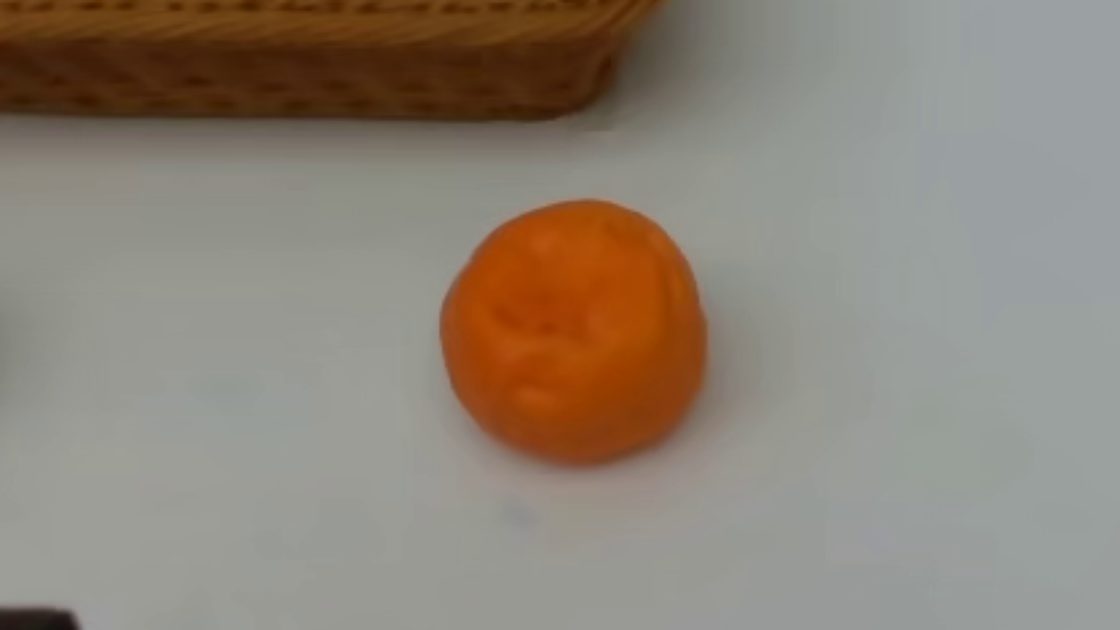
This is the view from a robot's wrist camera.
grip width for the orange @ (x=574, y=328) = 2.8 inches
